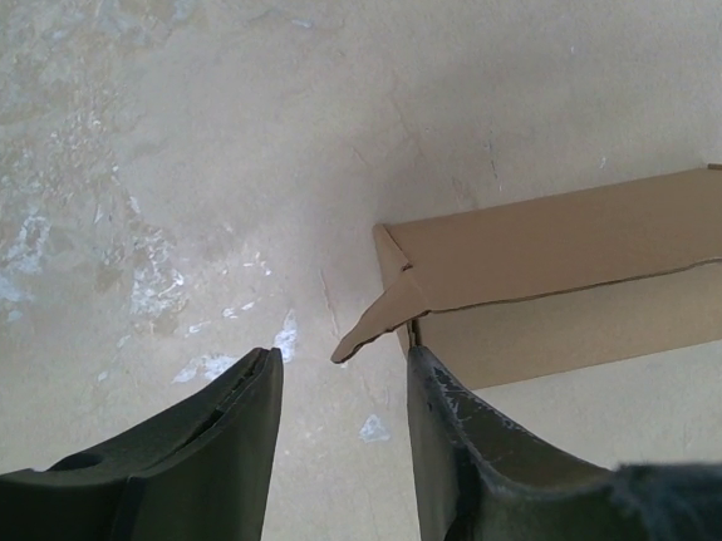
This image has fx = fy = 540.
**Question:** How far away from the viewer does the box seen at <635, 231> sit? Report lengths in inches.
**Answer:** Approx. 7.8 inches.

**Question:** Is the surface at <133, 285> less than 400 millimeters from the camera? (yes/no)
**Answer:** Yes.

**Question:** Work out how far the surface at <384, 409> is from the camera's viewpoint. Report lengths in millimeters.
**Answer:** Approx. 297 millimeters.

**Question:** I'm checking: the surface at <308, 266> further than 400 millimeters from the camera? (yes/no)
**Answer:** No.

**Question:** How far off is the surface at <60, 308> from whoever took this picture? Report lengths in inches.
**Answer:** Approx. 10.9 inches.

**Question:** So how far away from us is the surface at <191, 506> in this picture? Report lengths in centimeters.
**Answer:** Approx. 7.2 centimeters.

